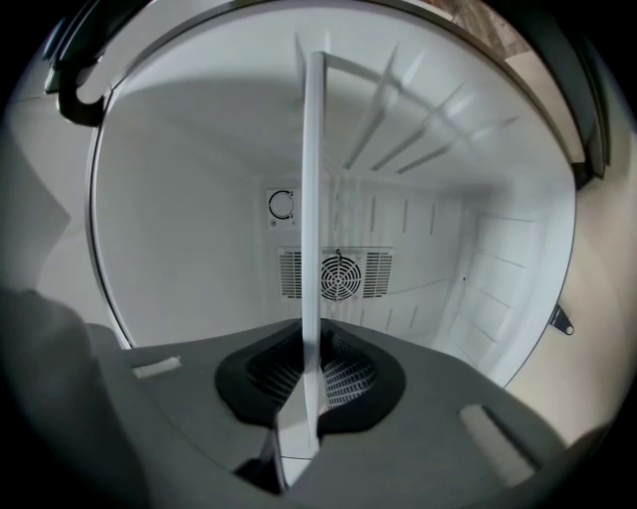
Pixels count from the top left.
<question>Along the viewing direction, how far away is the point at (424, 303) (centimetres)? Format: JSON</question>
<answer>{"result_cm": 26.5}</answer>
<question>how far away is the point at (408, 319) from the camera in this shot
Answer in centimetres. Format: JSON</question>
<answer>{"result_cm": 27.6}</answer>
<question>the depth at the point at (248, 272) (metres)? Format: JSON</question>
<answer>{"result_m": 0.245}</answer>
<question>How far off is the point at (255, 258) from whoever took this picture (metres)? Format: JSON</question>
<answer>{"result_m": 0.254}</answer>
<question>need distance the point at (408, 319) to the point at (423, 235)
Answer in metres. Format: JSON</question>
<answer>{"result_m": 0.179}</answer>
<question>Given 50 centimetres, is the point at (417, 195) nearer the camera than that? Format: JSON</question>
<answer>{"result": true}</answer>
